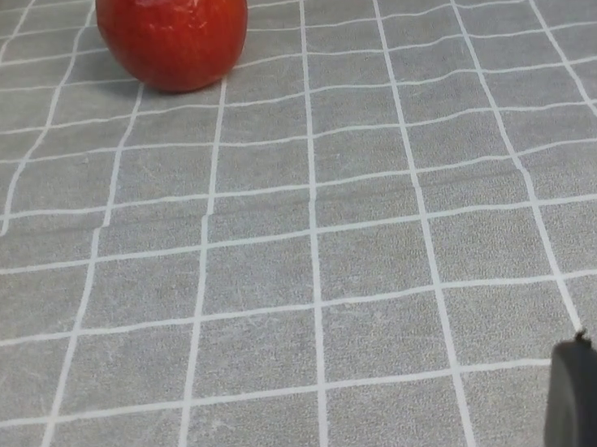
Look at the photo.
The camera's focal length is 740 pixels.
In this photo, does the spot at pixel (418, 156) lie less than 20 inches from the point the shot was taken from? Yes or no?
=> yes
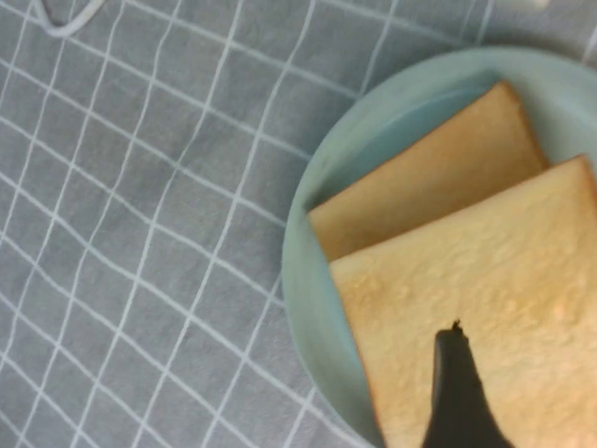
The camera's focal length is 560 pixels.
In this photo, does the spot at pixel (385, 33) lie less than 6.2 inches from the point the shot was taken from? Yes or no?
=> no
